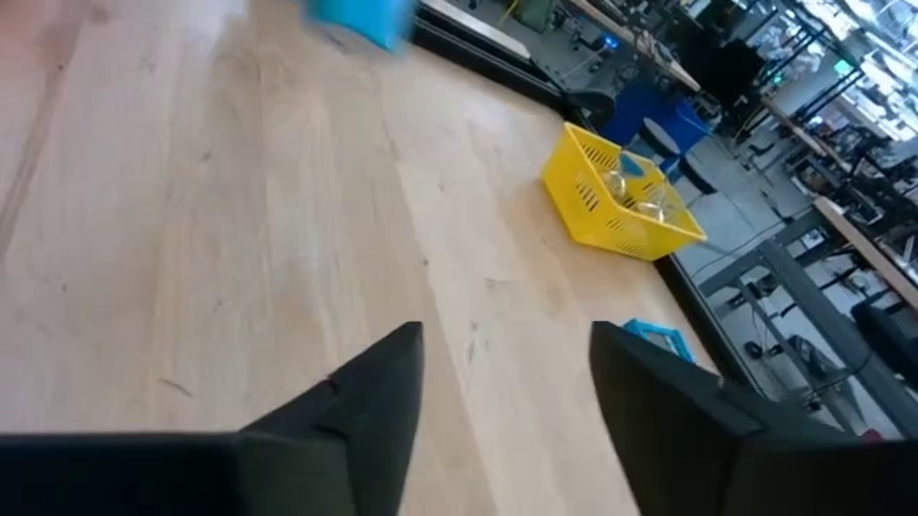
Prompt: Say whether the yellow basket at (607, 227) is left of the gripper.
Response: no

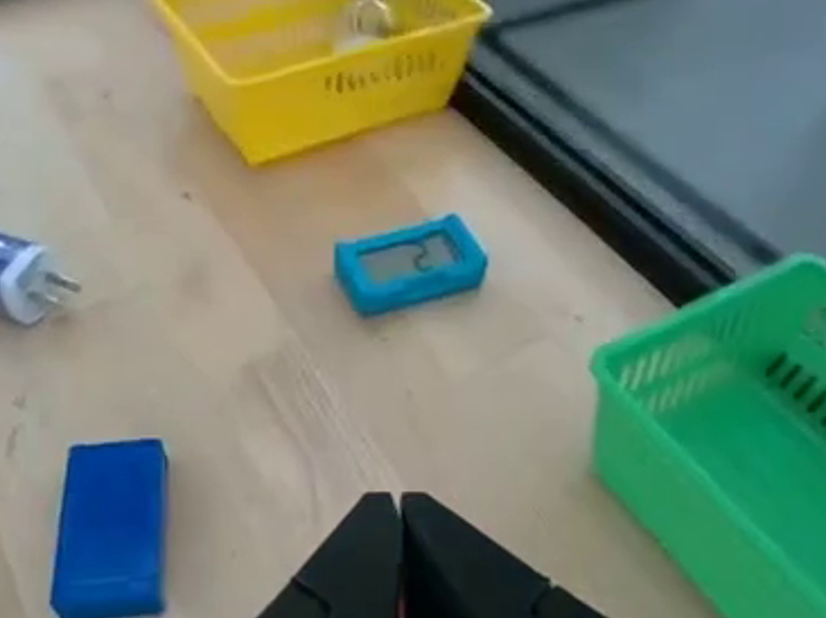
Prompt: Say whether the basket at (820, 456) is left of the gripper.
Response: no

